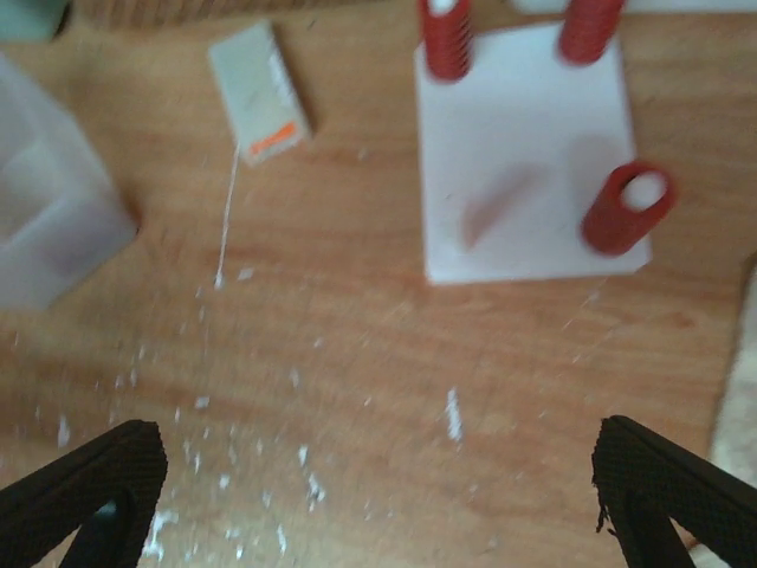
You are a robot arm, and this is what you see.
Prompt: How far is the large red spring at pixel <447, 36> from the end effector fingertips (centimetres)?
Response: 23.4 cm.

